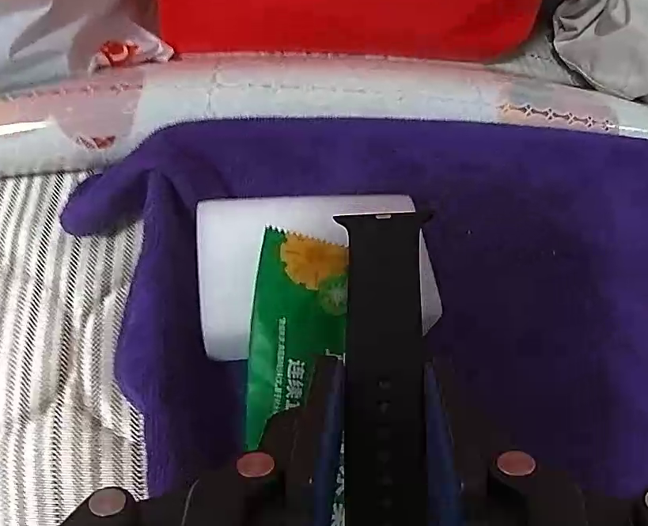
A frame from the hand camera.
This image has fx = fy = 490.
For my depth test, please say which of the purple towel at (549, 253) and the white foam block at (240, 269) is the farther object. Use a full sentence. Out of the purple towel at (549, 253) and the white foam block at (240, 269), the one further from the camera is the purple towel.
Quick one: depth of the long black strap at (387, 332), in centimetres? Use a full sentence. The distance between the lens and the long black strap at (387, 332) is 12.6 cm.
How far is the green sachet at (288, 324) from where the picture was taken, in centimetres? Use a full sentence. The green sachet at (288, 324) lies at roughly 14.3 cm from the camera.
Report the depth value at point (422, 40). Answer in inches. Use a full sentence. The distance from the camera to point (422, 40) is 10.0 in.
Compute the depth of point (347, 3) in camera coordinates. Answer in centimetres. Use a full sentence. Relative to the camera, point (347, 3) sits at a depth of 23.1 cm.
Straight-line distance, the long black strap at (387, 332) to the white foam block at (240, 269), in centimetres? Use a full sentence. The 3D distance between the long black strap at (387, 332) and the white foam block at (240, 269) comes to 5.0 cm.
